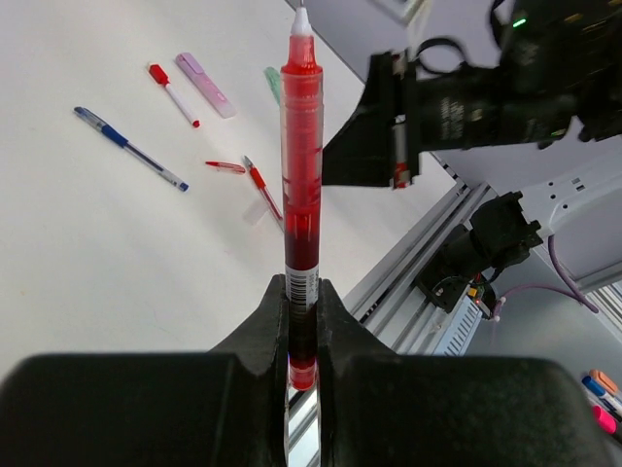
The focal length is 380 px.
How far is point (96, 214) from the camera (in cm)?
37.6
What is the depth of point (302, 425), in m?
0.371
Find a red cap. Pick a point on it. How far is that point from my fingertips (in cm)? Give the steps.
Where the fingertips would meet: pixel (307, 286), depth ≈ 14.9 cm
Red cap: pixel (156, 72), depth ≈ 50.5 cm
Forward = object depth − fingertip depth = 50.5 − 14.9 = 35.6 cm
Right of the fingertips ≈ -20.7 cm
Down from the fingertips ≈ -24.0 cm
Straight-line distance = √(forward² + right² + down²) = √(35.6² + (-20.7)² + (-24.0)²) = 47.7 cm
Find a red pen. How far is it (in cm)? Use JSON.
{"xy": [256, 175], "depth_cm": 50.0}
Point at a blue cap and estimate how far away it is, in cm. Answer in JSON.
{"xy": [588, 381], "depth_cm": 3.3}
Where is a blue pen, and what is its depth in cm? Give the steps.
Pixel: (85, 114)
Edges: (75, 107), (187, 188)
Size in pixels = √((187 − 75)² + (188 − 107)²) = 138 px
Actual size ≈ 15.0 cm
Depth = focal length × actual size ÷ size in pixels = 380 × 15.0 ÷ 138 = 41.3 cm
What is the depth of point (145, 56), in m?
0.521
